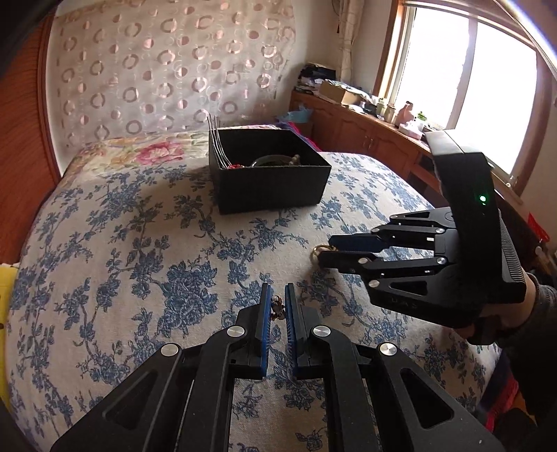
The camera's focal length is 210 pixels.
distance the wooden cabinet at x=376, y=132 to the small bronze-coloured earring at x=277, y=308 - 1536 mm
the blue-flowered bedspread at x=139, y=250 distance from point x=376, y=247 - 225 mm
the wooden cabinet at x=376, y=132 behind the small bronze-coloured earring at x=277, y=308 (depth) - 1134 mm
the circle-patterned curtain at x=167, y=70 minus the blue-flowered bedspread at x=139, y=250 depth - 1051 mm
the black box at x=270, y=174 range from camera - 210 mm
